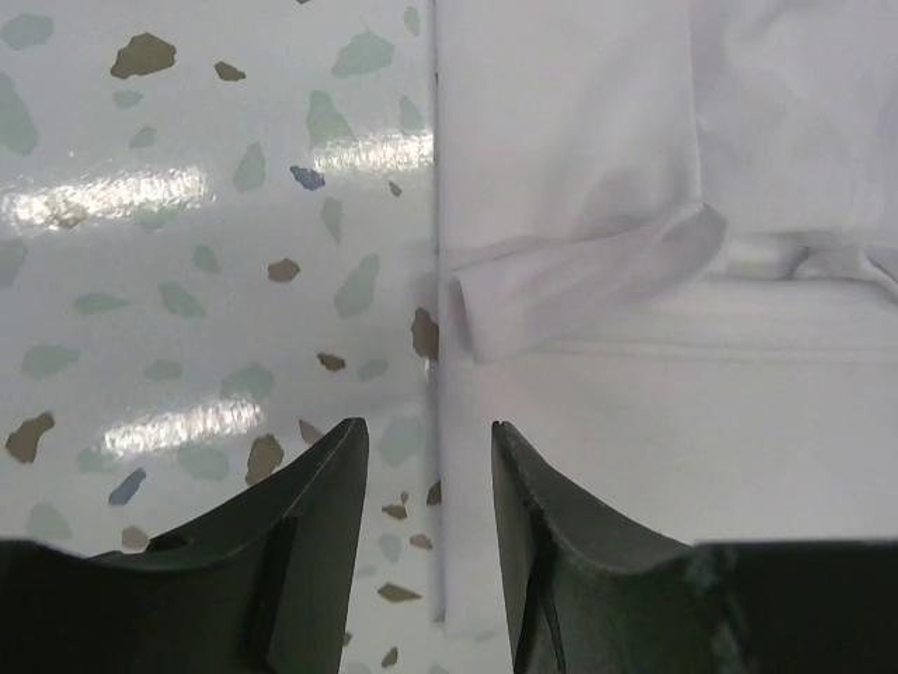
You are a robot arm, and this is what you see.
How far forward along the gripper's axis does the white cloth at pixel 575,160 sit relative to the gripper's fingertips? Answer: Moving straight along its axis, the tool tip reaches the level of the white cloth at pixel 575,160 after 99 mm.
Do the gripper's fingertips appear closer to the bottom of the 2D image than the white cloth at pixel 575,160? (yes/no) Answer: Yes.
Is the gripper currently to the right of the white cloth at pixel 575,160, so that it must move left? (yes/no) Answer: No
